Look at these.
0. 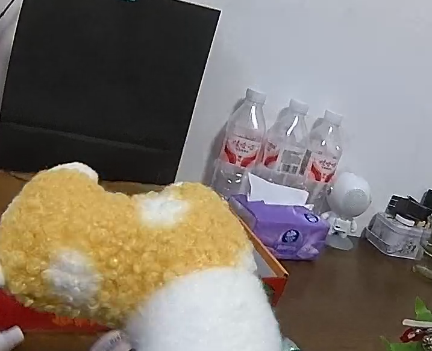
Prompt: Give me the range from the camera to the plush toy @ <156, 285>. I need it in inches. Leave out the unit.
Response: 5.7

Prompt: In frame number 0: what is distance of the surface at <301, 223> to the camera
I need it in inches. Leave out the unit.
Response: 26.2

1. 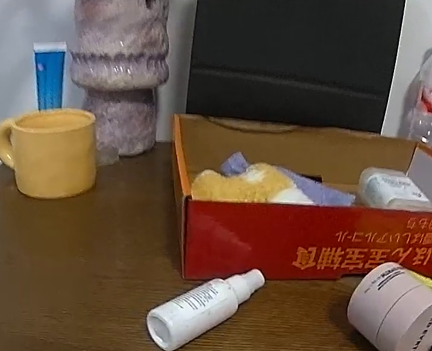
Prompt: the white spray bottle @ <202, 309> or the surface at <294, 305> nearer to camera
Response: white spray bottle @ <202, 309>

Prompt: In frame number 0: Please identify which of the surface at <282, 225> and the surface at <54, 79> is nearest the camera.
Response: surface at <54, 79>

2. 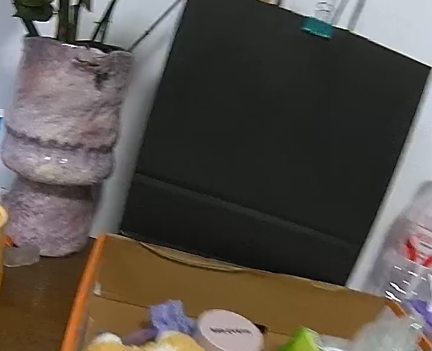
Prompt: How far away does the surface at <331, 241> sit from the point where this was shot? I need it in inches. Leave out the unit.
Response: 18.0

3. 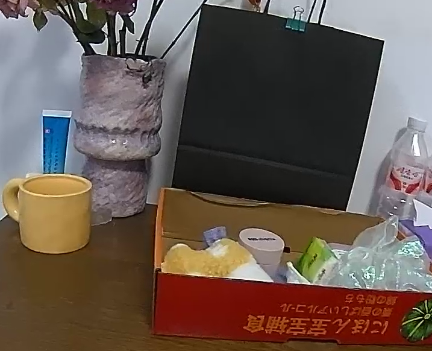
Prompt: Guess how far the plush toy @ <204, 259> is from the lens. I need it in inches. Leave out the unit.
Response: 18.2

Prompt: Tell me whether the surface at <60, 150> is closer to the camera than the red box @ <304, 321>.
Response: no

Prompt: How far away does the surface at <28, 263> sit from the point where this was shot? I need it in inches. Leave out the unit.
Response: 19.7

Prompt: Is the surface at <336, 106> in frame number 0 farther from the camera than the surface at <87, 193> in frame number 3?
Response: yes

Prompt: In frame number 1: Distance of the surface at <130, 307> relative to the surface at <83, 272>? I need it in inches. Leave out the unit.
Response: 2.3

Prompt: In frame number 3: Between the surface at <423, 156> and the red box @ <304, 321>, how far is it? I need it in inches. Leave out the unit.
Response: 16.3

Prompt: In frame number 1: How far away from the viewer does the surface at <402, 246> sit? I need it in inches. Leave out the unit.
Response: 14.1

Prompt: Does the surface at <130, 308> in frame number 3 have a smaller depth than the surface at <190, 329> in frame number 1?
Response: no

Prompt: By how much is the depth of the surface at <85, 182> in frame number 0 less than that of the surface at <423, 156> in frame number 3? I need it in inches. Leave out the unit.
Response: 20.8

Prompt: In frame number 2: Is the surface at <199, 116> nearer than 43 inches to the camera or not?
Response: yes

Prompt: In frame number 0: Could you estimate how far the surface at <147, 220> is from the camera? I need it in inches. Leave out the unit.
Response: 6.2

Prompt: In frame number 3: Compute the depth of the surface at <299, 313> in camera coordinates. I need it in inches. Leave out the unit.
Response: 16.2

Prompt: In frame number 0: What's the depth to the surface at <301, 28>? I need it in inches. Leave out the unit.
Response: 28.5

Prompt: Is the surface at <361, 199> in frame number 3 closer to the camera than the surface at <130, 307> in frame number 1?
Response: no

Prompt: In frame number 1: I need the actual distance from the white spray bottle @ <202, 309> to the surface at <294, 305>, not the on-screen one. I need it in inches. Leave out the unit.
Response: 3.5

